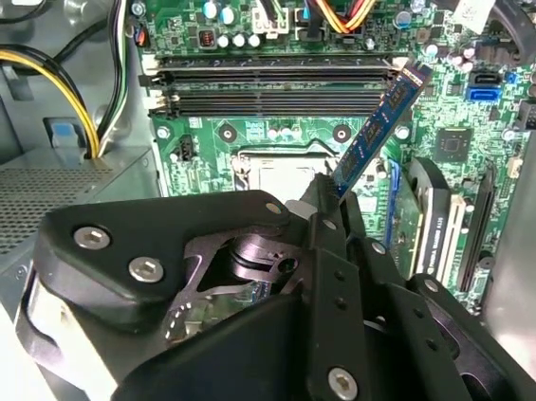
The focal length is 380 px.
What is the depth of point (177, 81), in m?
0.227
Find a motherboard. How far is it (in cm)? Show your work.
Pixel: (455, 142)
Opposite edges: (135, 29), (520, 168)
Span in the image = √((520 − 135)² + (168 − 29)²) = 409 px
Actual span ≈ 25.1 cm
Depth = focal length × actual span / span in the image = 380 × 25.1 / 409 = 23.3 cm
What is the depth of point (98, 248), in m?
0.071
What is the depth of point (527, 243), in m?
0.250
